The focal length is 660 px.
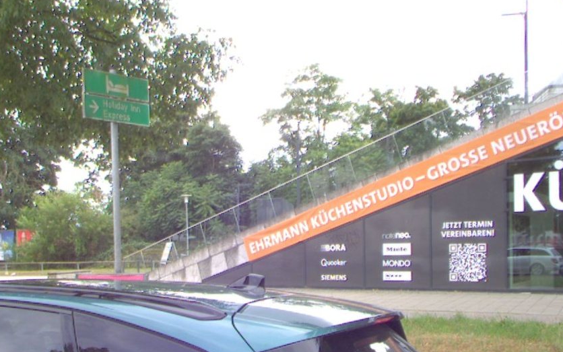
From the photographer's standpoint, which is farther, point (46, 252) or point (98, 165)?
point (98, 165)

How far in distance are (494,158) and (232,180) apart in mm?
37234

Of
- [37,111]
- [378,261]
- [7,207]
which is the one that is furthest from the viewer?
[7,207]

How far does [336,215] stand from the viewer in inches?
803

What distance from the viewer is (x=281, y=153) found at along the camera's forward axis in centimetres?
5540

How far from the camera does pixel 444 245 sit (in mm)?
18701

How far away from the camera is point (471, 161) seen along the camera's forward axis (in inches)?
731

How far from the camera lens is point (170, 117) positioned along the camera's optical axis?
9363 millimetres

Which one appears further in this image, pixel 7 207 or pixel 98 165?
pixel 98 165

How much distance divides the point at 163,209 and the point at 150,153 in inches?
1690

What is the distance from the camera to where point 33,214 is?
174ft

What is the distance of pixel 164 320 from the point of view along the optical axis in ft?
7.47

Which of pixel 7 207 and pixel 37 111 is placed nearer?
pixel 37 111

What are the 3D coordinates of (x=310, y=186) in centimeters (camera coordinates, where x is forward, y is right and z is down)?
(4905, 200, 77)

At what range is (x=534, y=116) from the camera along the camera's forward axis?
703 inches

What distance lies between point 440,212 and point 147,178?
41.9 m

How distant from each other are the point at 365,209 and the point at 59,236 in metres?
36.2

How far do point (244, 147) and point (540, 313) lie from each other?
45.0m

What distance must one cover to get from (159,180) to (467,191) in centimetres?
4113

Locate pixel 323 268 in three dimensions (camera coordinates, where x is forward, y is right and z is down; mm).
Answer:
(20517, 1288, 2752)

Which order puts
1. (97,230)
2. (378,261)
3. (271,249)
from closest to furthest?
(378,261) → (271,249) → (97,230)

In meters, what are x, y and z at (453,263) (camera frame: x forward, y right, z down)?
(18.55, 4.70, 2.34)

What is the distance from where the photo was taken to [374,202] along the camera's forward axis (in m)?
19.9
